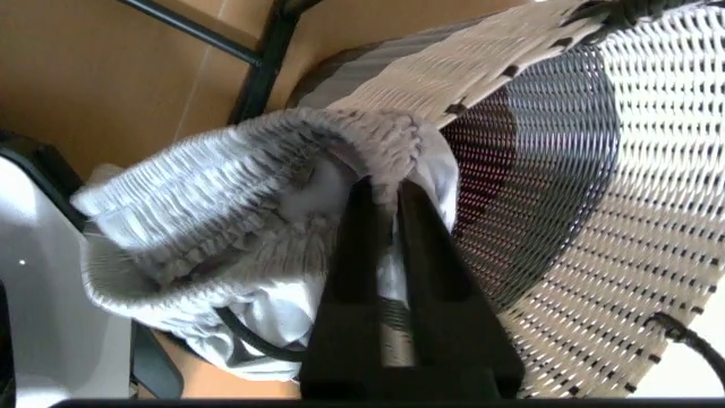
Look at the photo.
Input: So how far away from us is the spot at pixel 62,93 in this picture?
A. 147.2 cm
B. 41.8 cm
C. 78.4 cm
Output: B
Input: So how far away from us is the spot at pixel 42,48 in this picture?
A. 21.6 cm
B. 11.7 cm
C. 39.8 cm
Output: C
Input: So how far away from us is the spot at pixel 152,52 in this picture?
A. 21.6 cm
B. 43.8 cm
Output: B
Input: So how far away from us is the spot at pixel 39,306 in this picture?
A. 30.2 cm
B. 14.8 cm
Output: A
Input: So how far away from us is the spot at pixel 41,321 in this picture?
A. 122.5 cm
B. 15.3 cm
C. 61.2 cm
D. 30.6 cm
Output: D
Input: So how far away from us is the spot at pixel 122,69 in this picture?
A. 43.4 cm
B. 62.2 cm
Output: A
